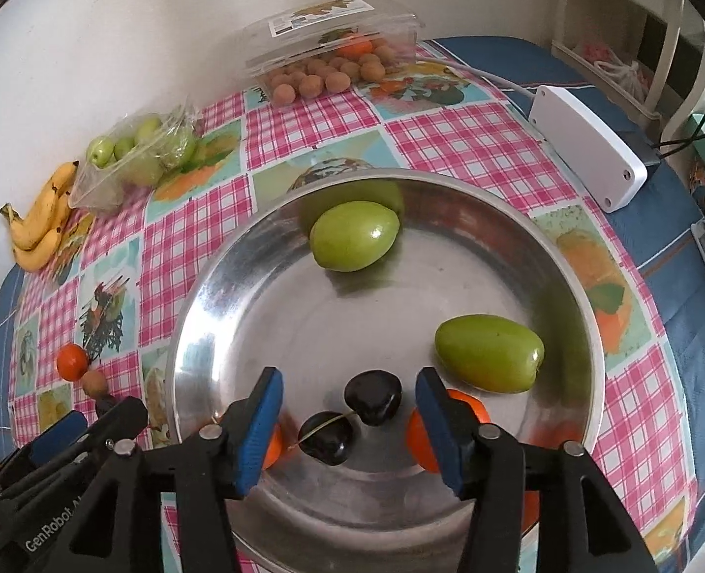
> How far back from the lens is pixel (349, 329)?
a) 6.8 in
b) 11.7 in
a
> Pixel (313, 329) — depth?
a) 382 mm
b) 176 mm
b
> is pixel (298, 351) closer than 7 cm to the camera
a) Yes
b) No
b
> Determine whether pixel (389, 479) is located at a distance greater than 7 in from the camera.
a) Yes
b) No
b
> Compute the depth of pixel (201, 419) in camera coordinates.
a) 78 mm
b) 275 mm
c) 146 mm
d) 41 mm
c
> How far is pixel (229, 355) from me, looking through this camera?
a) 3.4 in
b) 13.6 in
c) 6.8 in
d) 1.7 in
c
